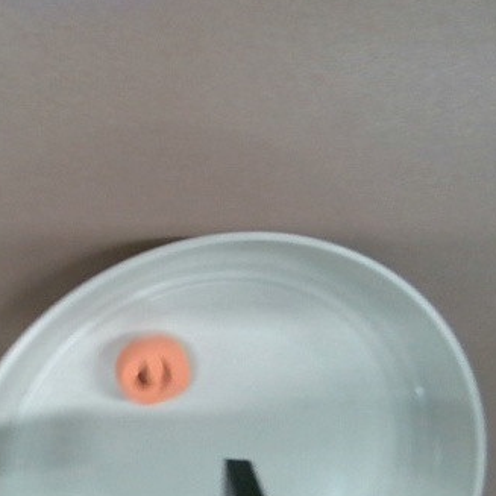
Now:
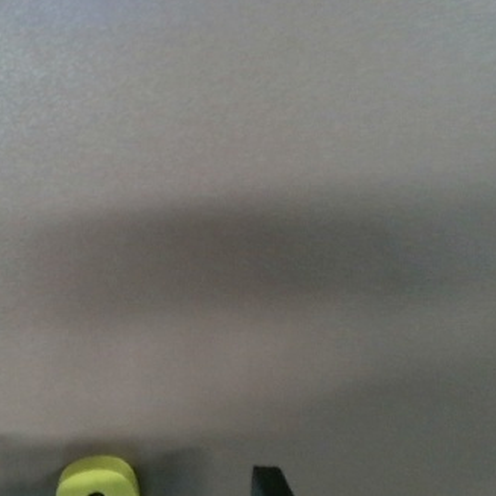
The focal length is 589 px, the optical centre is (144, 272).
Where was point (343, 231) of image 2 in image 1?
out of view
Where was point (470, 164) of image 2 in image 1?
out of view
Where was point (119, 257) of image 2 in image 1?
out of view
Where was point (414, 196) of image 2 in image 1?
out of view
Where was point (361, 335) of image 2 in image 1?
out of view
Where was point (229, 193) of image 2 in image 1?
out of view
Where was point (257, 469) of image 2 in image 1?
on the gripper
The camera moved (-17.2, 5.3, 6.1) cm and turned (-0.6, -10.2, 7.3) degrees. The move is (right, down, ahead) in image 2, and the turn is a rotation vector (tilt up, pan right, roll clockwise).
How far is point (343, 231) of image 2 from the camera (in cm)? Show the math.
Match in image 1: out of view, so can't triangulate
Depth ≈ 15.8 cm
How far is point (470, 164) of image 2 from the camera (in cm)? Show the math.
Match in image 1: out of view, so can't triangulate
Depth ≈ 15.5 cm
